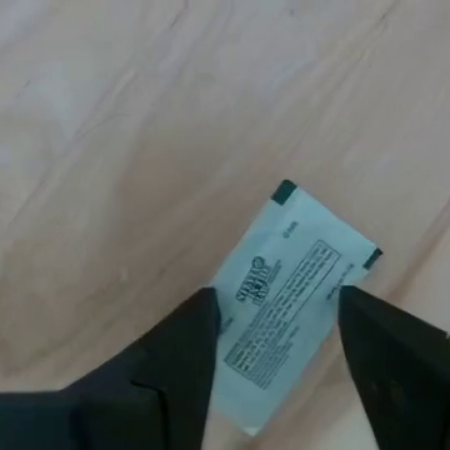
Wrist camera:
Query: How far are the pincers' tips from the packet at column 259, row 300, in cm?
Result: That's about 1.2 cm.
